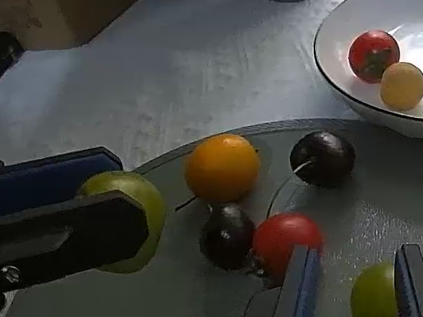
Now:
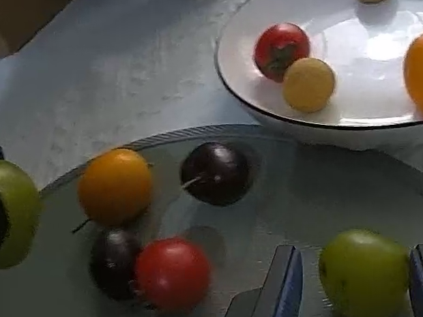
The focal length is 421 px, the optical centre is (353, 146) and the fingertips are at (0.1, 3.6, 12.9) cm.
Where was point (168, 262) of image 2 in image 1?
[286, 233]
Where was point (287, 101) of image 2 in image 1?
[383, 100]
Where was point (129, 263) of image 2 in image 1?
[245, 235]
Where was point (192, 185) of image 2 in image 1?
[302, 168]
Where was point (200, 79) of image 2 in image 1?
[290, 77]
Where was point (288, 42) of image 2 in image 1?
[383, 48]
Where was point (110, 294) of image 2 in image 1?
[220, 265]
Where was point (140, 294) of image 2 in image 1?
[261, 261]
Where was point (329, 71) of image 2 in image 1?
[421, 75]
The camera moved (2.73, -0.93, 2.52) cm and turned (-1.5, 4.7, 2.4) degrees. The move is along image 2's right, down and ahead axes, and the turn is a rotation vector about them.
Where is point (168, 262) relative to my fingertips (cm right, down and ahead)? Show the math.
Same point in image 1: (286, 233)
Lens distortion: too large to triangulate
Depth by eye ≈ 12.8 cm
Right of the camera ≈ -6.2 cm
Down from the camera ≈ 3.9 cm
From the fingertips = (right, down, depth) − fingertips = (-6.2, 3.9, 12.8) − (0.1, 3.6, 12.9) = (-6.3, 0.3, -0.1) cm
If I closed now, would that point be between the fingertips? no
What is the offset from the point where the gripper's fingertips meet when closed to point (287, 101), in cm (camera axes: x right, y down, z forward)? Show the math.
Same point in image 1: (383, 100)
Lens distortion: small
With the camera's turn undone = (383, 100) rotated by (1.5, -4.7, -2.4) degrees = (346, 88)
Parallax in x = 346 − 287 = 59 px
Pixels from centre = 346 − 353 = -7 px
Depth = (focal length × move right − pixels from centre × move ahead) / parallax = (421 × 2.73 − (-7) × 2.52) / 59 = (1149.33 − (-17.64)) / 59 = 1166.97 / 59 = 19.8 cm
Right of the camera = (x − centre x) × depth / focal length = (287 − 353) × 19.8 / 421 = -3.1 cm
Down from the camera = (y − centre y) × depth / focal length = (101 − 146) × 19.8 / 421 = -2.1 cm
From the fingertips = (right, down, depth) − fingertips = (-3.1, -2.1, 19.8) − (0.1, 3.6, 12.9) = (-3.2, -5.7, 6.9) cm
If I closed now, would that point be between the fingertips? no
